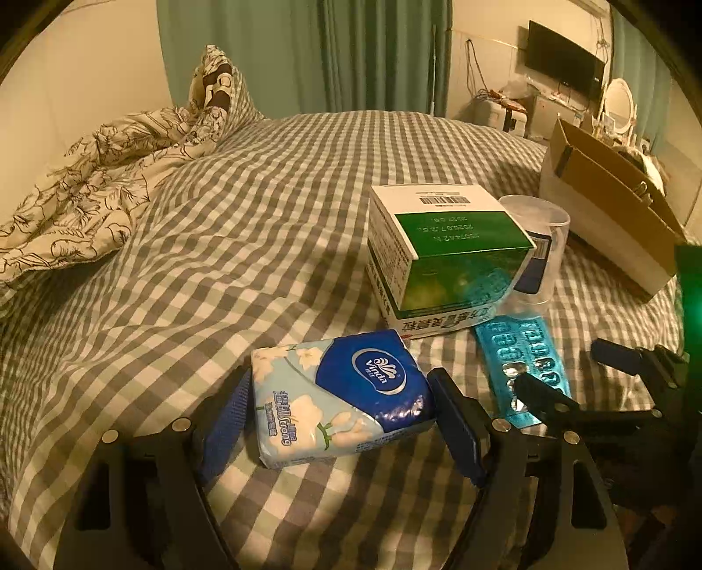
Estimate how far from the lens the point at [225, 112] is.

317 millimetres.

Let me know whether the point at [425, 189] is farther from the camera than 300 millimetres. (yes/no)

No.

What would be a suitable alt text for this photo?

A robot gripper reaches for an item on a bed, with various household things around it.

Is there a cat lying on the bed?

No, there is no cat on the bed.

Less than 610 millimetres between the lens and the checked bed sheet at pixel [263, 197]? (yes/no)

Yes.

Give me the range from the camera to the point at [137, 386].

84 millimetres.

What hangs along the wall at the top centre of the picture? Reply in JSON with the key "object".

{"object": "curtain"}

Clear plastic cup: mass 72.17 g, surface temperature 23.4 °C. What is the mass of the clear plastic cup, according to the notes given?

The clear plastic cup has a mass of 72.17 g.

